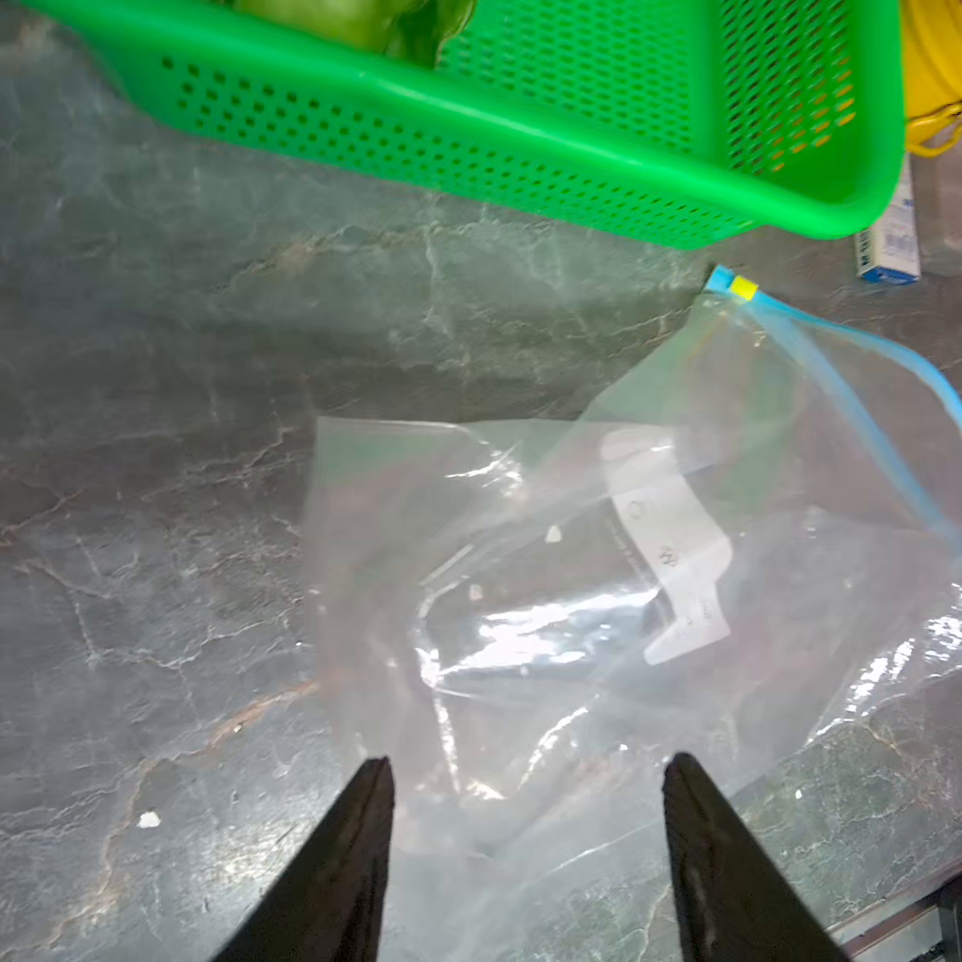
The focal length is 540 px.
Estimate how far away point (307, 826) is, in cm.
21.8
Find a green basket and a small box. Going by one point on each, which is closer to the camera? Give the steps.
Green basket: at (664, 122), depth ≈ 32.2 cm
Small box: at (883, 245), depth ≈ 37.9 cm
Comparison: 32.2 < 37.9
Closer: green basket
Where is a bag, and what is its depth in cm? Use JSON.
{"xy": [691, 569], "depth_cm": 30.6}
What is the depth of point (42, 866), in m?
0.185
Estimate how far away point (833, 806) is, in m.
0.332
